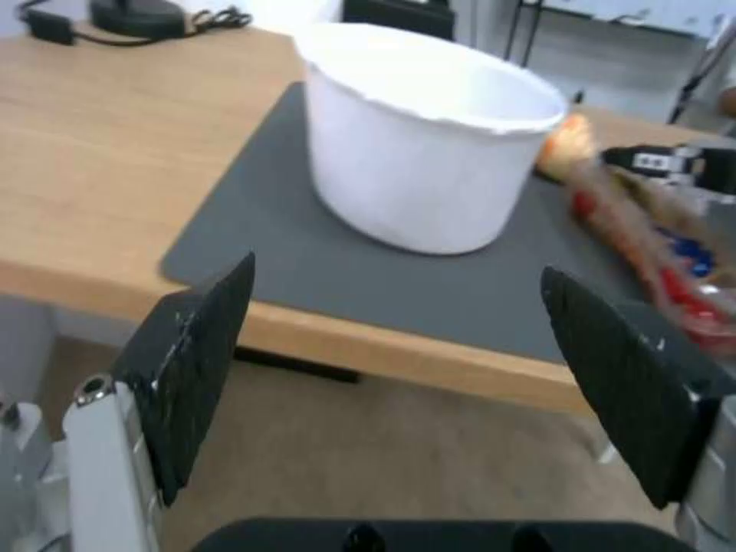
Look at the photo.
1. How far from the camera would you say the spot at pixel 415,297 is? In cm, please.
About 25.4cm.
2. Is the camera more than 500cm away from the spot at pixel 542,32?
Nope
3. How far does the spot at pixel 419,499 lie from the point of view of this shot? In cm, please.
I'd say 98.4cm.
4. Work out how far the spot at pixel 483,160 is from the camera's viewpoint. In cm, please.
Estimated at 24.4cm.
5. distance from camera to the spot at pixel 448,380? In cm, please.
Somewhere near 23.6cm.
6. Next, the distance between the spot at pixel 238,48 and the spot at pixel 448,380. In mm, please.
Roughly 574mm.
